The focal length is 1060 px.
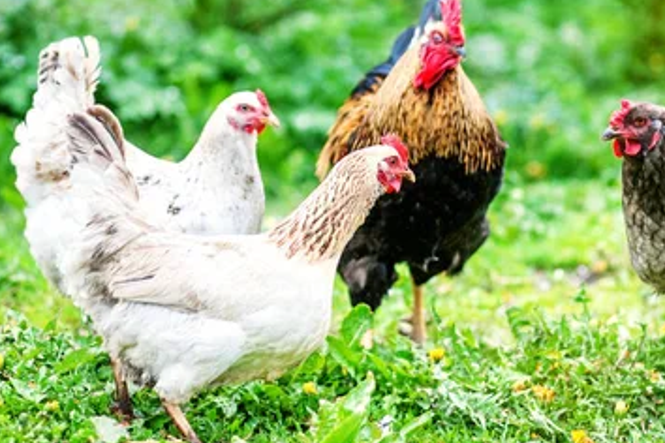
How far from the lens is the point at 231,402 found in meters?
4.17

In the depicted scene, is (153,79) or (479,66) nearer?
(153,79)

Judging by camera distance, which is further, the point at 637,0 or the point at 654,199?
the point at 637,0

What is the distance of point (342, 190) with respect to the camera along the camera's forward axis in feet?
12.9

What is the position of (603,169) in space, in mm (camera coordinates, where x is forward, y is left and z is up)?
(7473, -1936, 367)

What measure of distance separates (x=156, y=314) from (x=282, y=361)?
47 cm

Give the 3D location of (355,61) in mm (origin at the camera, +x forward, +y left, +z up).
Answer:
(8396, -187, 1278)

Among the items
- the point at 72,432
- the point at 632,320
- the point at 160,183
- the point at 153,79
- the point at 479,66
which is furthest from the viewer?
the point at 479,66

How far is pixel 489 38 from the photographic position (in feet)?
32.1

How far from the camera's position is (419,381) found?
4.34 meters

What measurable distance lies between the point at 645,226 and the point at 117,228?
2106 mm

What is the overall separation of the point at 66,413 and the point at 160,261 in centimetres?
70

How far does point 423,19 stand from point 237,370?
1.91 meters

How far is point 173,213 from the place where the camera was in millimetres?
4340

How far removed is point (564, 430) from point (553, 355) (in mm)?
453

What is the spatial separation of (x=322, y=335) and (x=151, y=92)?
395 centimetres

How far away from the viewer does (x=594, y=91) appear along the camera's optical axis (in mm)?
9520

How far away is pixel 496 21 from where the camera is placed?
33.8ft

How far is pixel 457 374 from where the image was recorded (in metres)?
4.44

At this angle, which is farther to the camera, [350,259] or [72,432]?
[350,259]

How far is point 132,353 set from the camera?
380cm

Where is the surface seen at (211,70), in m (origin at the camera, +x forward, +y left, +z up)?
(7.59, 0.86, 1.08)

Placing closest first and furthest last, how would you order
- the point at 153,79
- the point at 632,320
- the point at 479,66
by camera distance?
the point at 632,320
the point at 153,79
the point at 479,66
